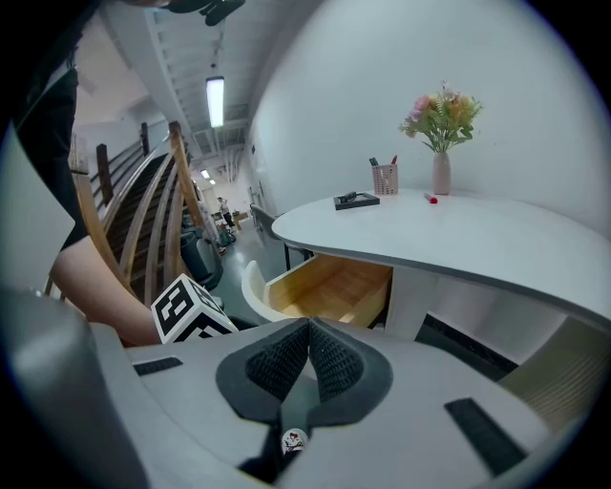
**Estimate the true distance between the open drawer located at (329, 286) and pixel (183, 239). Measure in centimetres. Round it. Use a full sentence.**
A straight line from the open drawer located at (329, 286) to pixel (183, 239) would be 170 cm long.

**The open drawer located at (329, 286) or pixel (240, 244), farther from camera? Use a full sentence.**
Of the open drawer located at (329, 286) and pixel (240, 244), the one farther from the camera is pixel (240, 244).

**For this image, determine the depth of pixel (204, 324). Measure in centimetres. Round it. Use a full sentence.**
The distance between the camera and pixel (204, 324) comes out to 12 cm.

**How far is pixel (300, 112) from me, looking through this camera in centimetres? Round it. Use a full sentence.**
Relative to the camera, pixel (300, 112) sits at a depth of 99 cm.

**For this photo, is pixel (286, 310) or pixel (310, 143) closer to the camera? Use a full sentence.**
Of pixel (286, 310) and pixel (310, 143), the lower depth value goes to pixel (286, 310).

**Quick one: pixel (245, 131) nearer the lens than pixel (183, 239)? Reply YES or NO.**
NO.

